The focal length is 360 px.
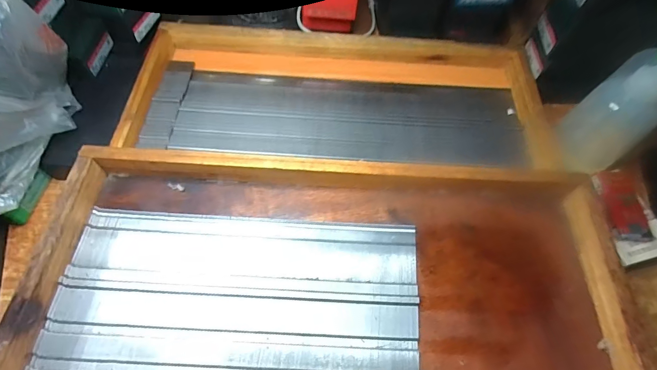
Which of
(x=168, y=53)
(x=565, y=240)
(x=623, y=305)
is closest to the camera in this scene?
(x=623, y=305)

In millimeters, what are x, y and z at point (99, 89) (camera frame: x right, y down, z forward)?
(-243, -101, 386)

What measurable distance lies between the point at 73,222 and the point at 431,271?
28.5cm

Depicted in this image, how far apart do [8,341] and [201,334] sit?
0.118 m

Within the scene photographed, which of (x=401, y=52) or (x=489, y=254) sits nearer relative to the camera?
(x=489, y=254)

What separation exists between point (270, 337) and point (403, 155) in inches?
8.50

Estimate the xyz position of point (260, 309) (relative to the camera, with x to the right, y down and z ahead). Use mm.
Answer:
(-51, 92, 270)

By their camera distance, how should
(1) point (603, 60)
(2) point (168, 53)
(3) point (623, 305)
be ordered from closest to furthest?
1. (3) point (623, 305)
2. (1) point (603, 60)
3. (2) point (168, 53)

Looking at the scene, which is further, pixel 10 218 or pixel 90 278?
pixel 10 218

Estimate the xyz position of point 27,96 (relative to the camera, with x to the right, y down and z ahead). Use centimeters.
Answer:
(-24.4, -7.2, 29.4)

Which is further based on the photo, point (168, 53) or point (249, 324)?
point (168, 53)

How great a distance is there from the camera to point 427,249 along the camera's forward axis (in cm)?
30.1

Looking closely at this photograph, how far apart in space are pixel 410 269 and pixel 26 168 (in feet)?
1.108

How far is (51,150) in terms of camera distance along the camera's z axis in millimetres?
339

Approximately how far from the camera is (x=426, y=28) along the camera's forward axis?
447mm

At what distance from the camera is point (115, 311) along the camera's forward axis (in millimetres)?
266

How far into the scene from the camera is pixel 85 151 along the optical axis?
301mm

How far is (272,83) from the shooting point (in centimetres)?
42.4

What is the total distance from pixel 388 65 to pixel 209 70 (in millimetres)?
215

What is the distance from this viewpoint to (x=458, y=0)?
0.410 m

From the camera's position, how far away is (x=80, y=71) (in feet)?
1.213

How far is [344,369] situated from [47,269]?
0.223 metres

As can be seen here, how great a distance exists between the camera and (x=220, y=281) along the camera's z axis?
0.278 meters
